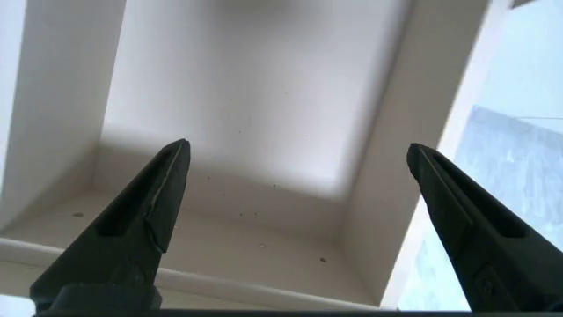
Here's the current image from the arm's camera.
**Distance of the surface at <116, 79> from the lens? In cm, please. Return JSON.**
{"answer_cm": 33.8}

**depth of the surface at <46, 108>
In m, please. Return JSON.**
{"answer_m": 0.245}

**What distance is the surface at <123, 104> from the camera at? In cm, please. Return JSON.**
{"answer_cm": 34.5}

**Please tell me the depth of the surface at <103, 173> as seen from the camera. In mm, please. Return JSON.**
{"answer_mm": 354}

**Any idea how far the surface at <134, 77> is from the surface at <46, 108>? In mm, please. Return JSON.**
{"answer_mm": 111}

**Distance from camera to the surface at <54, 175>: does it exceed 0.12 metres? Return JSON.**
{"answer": true}

